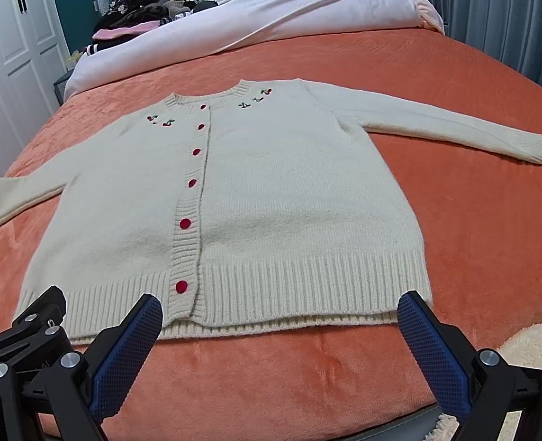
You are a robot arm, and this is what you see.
From where the picture was taken, the spot at 420,393 is about 19 cm away.
From the spot at 501,201 to the spot at 515,138 it is 21 cm.
Between the spot at 167,206 and the spot at 156,145, the nearer to the camera turns out to be the spot at 167,206.
